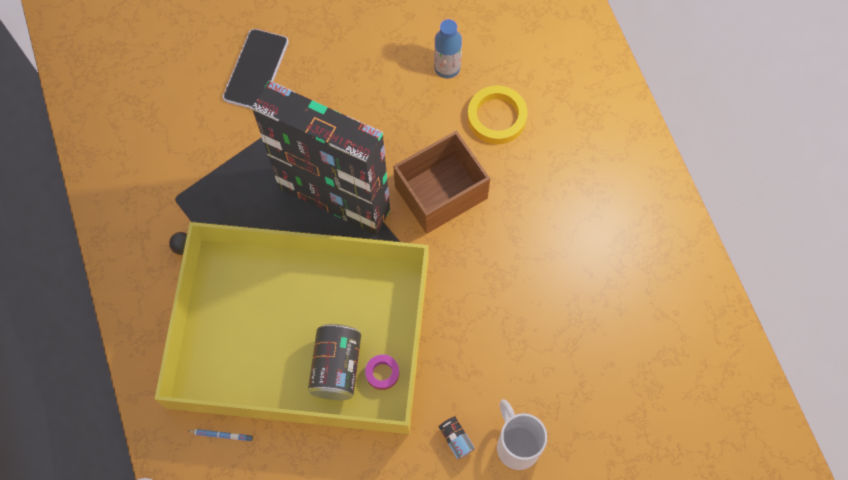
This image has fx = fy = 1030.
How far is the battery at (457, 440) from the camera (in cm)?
161.1
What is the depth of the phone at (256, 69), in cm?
195.7
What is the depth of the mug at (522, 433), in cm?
157.3
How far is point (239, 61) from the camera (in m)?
1.909
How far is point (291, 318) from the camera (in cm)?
174.1
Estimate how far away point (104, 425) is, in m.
2.140
